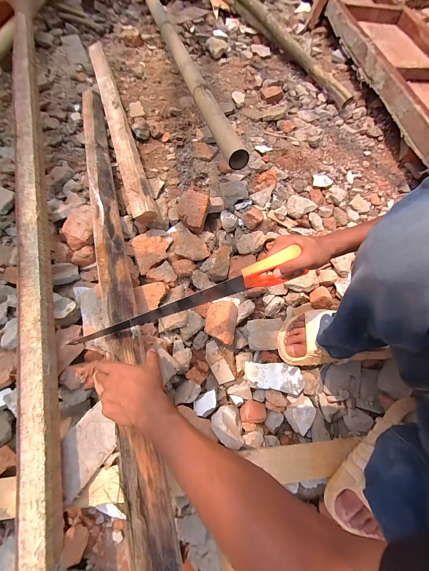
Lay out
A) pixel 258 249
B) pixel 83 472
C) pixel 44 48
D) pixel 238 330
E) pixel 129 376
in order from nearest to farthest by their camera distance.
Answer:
pixel 129 376, pixel 83 472, pixel 238 330, pixel 258 249, pixel 44 48

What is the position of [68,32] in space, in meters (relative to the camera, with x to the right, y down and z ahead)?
(-0.679, -1.180, 1.075)

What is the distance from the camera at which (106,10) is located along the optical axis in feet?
3.875

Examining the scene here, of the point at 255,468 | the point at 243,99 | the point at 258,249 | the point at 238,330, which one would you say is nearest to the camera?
the point at 255,468

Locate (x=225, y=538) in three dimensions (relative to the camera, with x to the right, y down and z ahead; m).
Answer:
(0.010, 0.229, 0.209)

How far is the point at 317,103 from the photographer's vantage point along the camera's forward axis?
95.9 centimetres

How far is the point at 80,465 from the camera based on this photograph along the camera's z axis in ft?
1.374

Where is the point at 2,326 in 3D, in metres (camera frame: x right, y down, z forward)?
(-0.519, 0.102, 0.567)

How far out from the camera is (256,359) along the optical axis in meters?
0.568

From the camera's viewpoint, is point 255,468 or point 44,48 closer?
point 255,468

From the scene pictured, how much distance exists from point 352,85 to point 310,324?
1163mm

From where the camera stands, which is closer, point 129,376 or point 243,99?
point 129,376

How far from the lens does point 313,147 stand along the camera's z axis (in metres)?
0.825

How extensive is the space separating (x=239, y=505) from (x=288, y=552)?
0.165 feet

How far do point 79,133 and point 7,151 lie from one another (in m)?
0.229

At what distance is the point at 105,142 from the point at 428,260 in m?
0.874

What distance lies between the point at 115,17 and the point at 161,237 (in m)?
1.374

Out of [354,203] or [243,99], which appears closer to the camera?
[354,203]

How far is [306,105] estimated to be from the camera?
3.104ft

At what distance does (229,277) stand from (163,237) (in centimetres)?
22.0

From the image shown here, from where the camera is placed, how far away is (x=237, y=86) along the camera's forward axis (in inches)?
38.56

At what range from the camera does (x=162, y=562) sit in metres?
0.302

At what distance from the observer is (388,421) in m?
0.463
